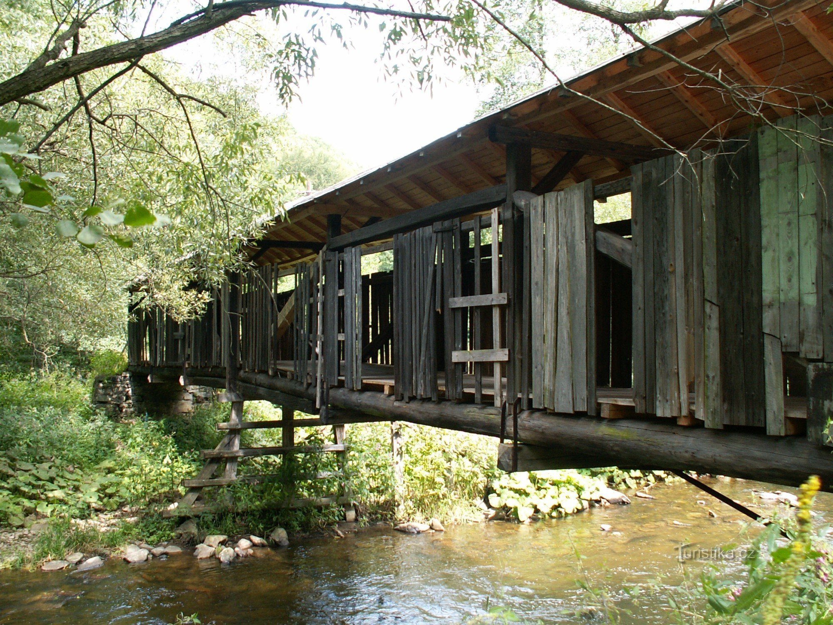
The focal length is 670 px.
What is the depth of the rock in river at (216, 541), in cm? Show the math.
Edges: (203, 540), (227, 540)
Physical size ~ 31.2 cm
Size in the image = 227 - 203 = 24 px
Depth = focal length * physical size / size in the image = 670 * 31.2 / 24 = 871.0 cm
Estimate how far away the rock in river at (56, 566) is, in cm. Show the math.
Edges: (40, 568), (69, 562)
Physical size ~ 34.6 cm
Size in the image = sqrt((69 - 40)**2 + (568 - 562)**2) = 30 px
Depth = focal length * physical size / size in the image = 670 * 34.6 / 30 = 772.7 cm
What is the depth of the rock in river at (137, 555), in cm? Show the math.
Edges: (122, 557), (148, 557)
Physical size ~ 32.6 cm
Size in the image = 148 - 122 = 26 px
Depth = focal length * physical size / size in the image = 670 * 32.6 / 26 = 840.1 cm
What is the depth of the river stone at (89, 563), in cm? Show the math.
Edges: (75, 569), (103, 562)
Physical size ~ 35.4 cm
Size in the image = sqrt((103 - 75)**2 + (569 - 562)**2) = 29 px
Depth = focal length * physical size / size in the image = 670 * 35.4 / 29 = 817.9 cm
